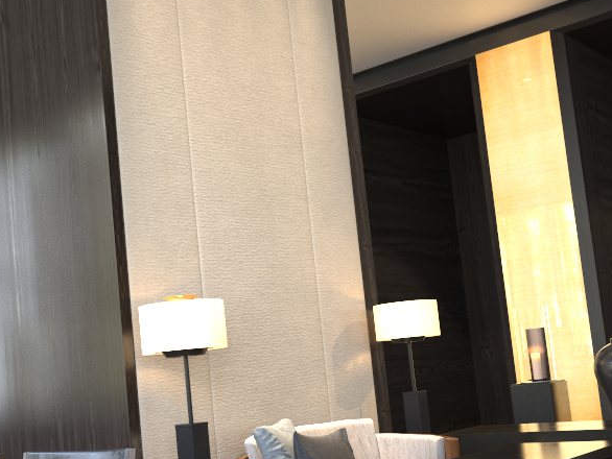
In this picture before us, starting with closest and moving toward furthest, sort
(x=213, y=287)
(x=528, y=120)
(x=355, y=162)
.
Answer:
(x=213, y=287)
(x=355, y=162)
(x=528, y=120)

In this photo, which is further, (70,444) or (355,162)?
(355,162)

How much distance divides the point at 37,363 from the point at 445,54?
278 inches

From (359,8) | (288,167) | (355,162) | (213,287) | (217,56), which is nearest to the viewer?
(213,287)

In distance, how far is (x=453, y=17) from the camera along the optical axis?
957cm

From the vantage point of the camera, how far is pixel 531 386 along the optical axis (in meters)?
8.89

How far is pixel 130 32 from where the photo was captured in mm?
4511

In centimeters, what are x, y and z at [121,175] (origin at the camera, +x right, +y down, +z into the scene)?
(-86, -25, 431)

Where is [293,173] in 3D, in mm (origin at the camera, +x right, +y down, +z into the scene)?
(-71, -322, 5373)

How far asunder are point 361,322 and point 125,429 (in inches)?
78.7

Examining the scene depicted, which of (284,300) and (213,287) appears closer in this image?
(213,287)

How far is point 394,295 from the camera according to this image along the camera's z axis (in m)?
11.8

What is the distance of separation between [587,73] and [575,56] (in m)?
0.29

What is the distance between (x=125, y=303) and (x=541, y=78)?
665 centimetres

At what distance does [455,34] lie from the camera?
10096 mm

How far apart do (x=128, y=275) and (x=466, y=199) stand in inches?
381

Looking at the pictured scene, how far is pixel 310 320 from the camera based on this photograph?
5251 mm

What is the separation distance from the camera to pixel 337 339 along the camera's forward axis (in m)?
5.43

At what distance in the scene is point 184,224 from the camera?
457 cm

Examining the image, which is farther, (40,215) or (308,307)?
(308,307)

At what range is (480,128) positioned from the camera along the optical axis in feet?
33.1

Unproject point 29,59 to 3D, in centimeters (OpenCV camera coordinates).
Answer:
(-139, -85, 463)

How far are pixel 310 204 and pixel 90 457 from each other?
3.23 meters
